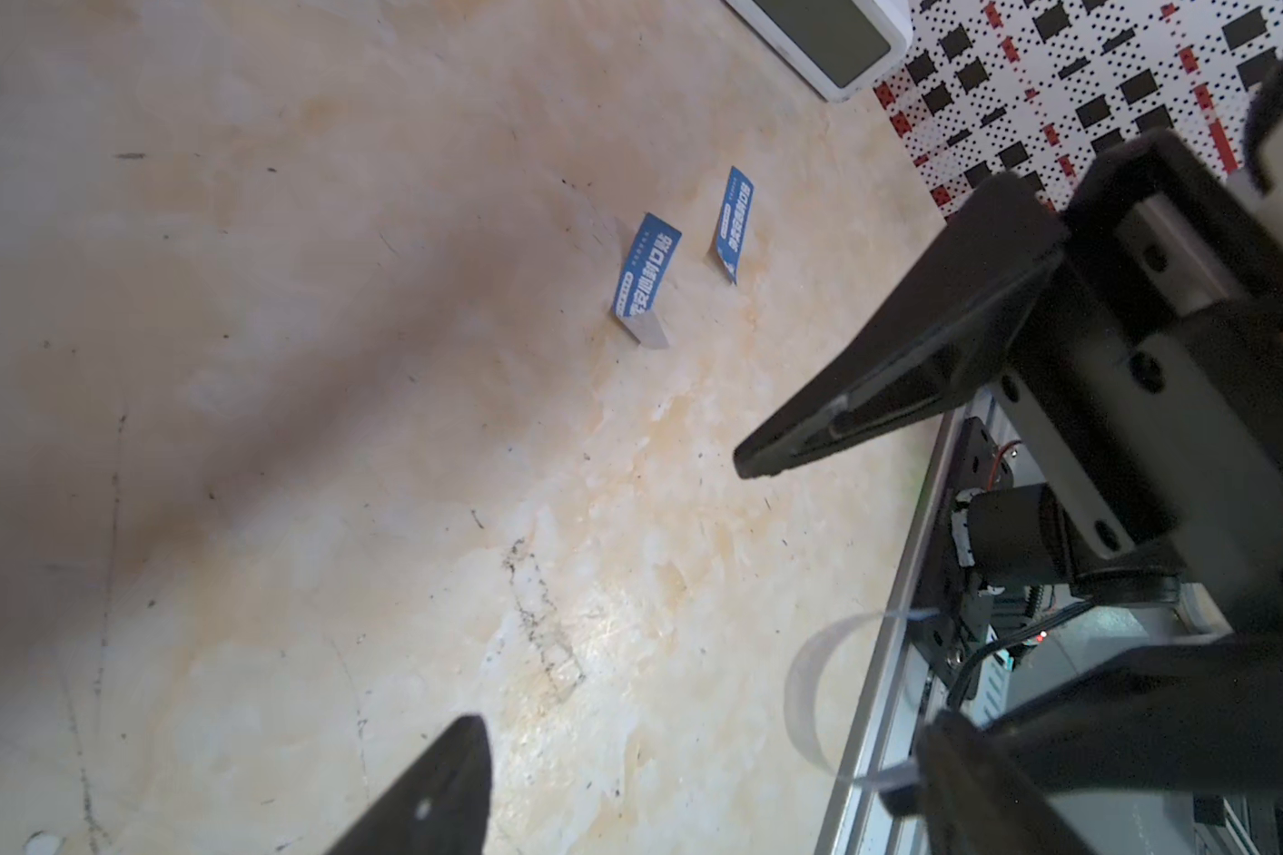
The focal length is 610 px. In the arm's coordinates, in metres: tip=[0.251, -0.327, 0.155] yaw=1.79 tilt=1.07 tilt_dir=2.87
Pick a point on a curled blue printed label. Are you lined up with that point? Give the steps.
Curled blue printed label: pixel (735, 208)
Going straight down, the gripper lands at: (417, 717)
Offset right in the image: about 0.135 m
Offset up in the image: about 0.255 m
Image right, in the arm's axes = (cos(yaw), sin(yaw)) = (cos(1.79), sin(1.79)) = (-0.217, 0.976)
Image up, in the arm's axes = (-sin(yaw), cos(yaw)) = (-0.976, -0.217)
Move = offset right * image right + offset up * image up = 0.135 * (-0.217, 0.976) + 0.255 * (-0.976, -0.217) = (-0.278, 0.076) m
Goal = tip + move = (0.251, -0.327) + (-0.278, 0.076) = (-0.027, -0.251) m
Distance to move = sqrt((-0.278)^2 + 0.076^2) = 0.288 m
Lined up (within 0.02 m)? 0.288 >= 0.02, so no
